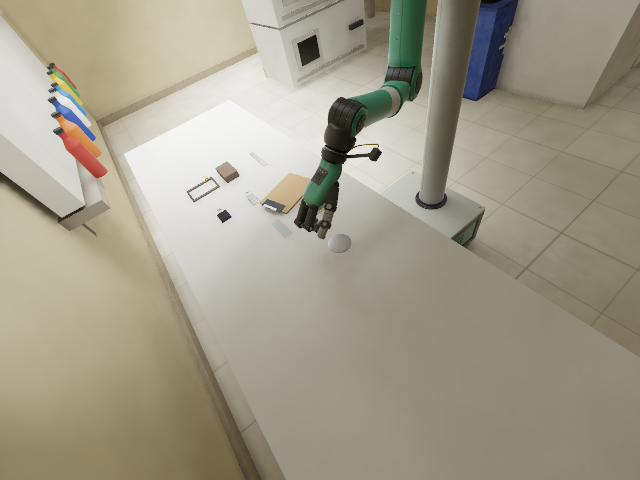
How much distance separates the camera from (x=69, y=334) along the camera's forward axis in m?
0.749

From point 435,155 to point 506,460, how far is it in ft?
3.475

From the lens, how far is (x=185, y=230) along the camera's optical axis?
1.017 meters

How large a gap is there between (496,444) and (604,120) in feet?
8.514

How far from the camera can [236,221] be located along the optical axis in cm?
99.2

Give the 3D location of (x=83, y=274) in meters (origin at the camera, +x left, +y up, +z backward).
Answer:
(0.841, -0.123, -1.006)

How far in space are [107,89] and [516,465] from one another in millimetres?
5048

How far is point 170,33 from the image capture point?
3.759 meters

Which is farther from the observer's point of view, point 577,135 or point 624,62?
point 624,62

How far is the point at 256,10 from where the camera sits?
3036 mm

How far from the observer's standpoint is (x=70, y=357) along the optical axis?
70.1cm

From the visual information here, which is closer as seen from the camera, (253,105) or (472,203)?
(472,203)

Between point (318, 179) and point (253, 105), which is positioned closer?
point (318, 179)

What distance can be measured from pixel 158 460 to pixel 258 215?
0.737 meters

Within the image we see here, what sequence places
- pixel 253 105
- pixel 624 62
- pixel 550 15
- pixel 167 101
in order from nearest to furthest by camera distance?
pixel 550 15 → pixel 624 62 → pixel 253 105 → pixel 167 101

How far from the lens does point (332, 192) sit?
67.3 cm

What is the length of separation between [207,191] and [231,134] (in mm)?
424

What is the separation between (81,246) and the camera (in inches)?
44.45

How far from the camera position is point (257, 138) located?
1319mm

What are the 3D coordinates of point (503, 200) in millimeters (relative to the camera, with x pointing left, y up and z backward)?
(-1142, 246, -1760)

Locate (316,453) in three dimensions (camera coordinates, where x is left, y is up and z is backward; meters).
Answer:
(0.007, -0.408, -0.540)

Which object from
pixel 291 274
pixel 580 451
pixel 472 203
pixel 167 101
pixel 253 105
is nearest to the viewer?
pixel 580 451

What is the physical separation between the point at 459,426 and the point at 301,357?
1.106 ft
